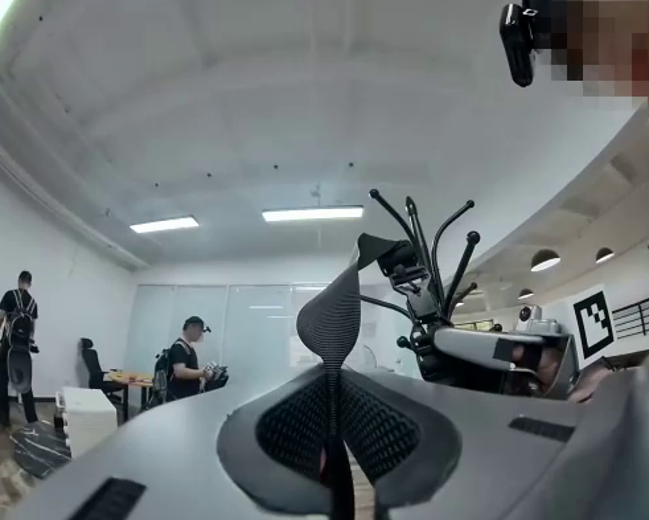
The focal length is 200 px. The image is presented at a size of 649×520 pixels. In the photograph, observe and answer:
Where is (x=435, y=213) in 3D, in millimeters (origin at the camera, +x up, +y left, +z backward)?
(747, -1756, -2876)

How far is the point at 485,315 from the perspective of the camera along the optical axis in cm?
450.4

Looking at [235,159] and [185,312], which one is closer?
[235,159]

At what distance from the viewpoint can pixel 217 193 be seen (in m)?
3.024

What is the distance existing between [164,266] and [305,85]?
4.171 meters

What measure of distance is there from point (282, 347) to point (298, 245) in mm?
1820

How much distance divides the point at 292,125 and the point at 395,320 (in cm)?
368.0

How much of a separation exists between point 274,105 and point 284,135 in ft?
1.375

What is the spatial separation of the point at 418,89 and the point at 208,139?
2681 mm

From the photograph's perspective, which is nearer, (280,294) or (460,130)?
(460,130)

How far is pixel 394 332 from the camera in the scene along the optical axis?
11.884ft

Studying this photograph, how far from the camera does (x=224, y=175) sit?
279.3 cm

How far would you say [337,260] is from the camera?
3582mm

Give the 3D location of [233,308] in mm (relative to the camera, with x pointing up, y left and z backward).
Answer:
(-841, 1584, -3248)

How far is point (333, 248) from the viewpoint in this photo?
3.709m

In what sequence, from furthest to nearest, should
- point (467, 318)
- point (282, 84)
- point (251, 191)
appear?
point (467, 318) → point (251, 191) → point (282, 84)

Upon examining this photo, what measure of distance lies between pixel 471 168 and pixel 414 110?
98.6 centimetres

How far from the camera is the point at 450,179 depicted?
242.7 cm

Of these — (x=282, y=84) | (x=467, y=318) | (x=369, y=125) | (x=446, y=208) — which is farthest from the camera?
(x=467, y=318)

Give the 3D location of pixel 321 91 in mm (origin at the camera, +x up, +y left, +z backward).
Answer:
(1870, 44, -1851)

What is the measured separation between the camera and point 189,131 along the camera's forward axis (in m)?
2.108

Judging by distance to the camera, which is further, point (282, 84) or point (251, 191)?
point (251, 191)

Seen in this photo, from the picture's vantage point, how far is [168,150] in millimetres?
2274
